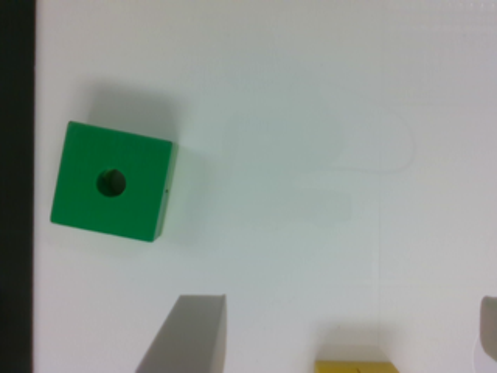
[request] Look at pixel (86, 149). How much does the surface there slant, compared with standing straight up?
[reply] 89 degrees
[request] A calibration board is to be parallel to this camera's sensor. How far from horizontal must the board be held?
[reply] 2 degrees
